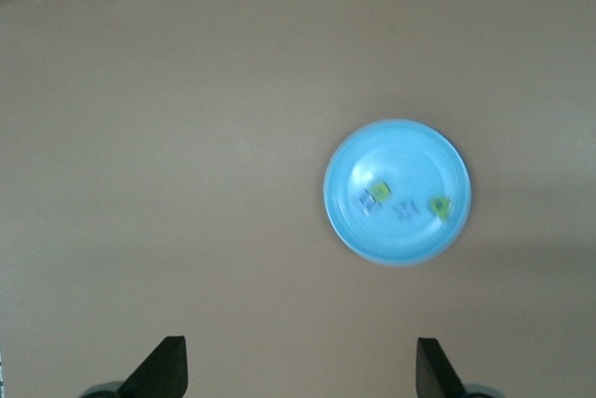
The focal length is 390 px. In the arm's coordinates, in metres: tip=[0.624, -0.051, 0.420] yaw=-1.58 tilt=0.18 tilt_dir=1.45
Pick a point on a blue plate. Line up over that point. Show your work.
Blue plate: at (397, 185)
Going straight down, the gripper lands at: (370, 235)
Gap right in the image ≈ 0.039 m
Gap up in the image ≈ 0.071 m
Image right, in the arm's axes = (cos(yaw), sin(yaw)) = (cos(-1.58), sin(-1.58)) = (-0.009, -1.000)
Image up, in the arm's axes = (-sin(yaw), cos(yaw)) = (1.000, -0.009)
Move = gap right × image right + gap up × image up = 0.039 × (-0.009, -1.000) + 0.071 × (1.000, -0.009) = (0.071, -0.040) m
Target = tip + move = (0.624, -0.051) + (0.071, -0.040) = (0.695, -0.091) m
Distance to move = √(0.071² + (-0.040)²) = 0.081 m
Already lined up (within 0.02 m)? 0.081 ≥ 0.02, so no
